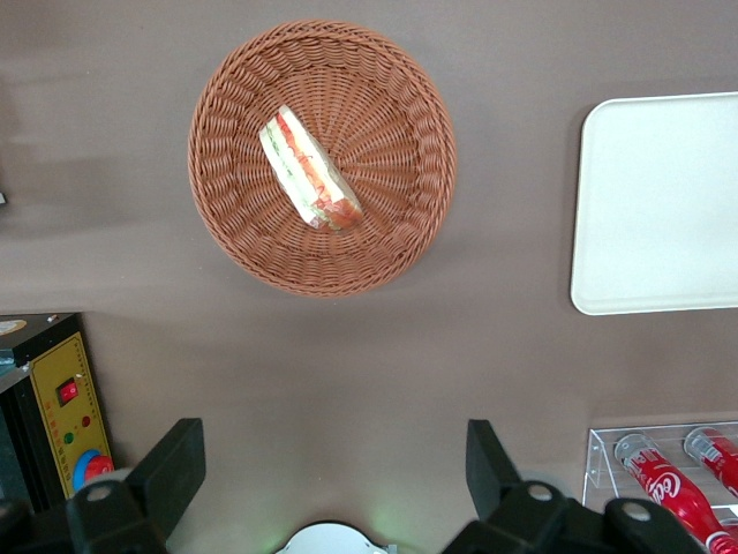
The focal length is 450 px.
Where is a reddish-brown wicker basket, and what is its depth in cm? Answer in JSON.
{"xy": [392, 236], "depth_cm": 54.1}
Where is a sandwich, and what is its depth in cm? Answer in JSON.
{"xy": [309, 172], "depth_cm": 44.4}
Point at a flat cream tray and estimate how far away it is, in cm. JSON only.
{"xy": [663, 202], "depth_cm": 55.2}
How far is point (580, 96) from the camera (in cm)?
51.8
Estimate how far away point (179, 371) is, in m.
0.62
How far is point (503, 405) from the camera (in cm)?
63.6
